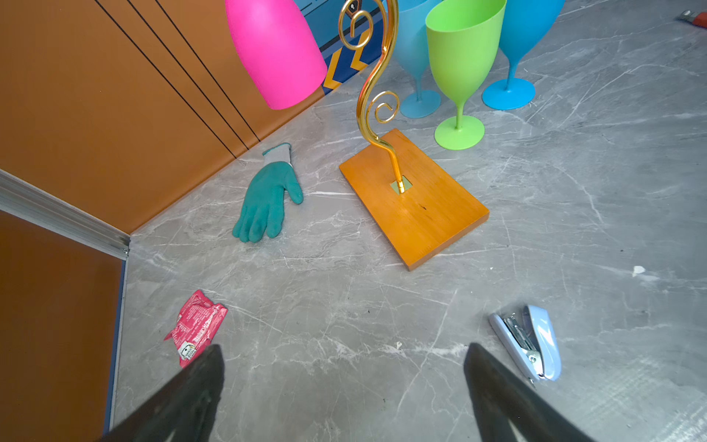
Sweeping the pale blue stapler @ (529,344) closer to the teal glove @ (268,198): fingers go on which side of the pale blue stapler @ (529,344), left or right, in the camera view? right
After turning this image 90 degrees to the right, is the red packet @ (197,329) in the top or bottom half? top
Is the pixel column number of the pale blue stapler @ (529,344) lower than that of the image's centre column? no
